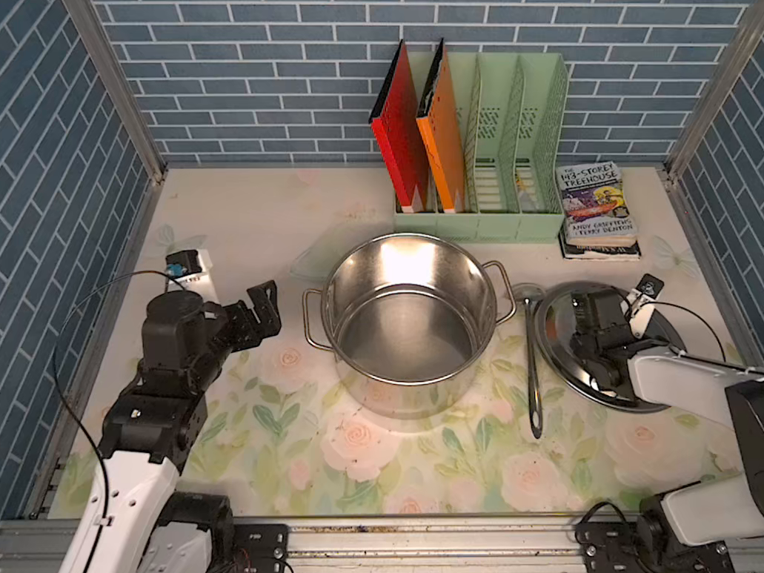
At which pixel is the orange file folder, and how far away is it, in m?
(436, 115), 0.905 m
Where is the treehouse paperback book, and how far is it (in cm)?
(596, 214), 108.7 cm
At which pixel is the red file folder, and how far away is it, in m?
(394, 118), 0.902 m
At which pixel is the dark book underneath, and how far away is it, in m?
(632, 249), 1.067 m
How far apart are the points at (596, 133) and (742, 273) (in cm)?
40.0
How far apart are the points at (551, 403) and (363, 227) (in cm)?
49.1
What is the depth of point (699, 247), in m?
1.150
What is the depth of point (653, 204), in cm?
118.9
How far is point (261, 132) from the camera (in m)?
1.192
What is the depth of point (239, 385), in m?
0.909
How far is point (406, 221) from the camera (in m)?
1.040
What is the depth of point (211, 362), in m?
0.627
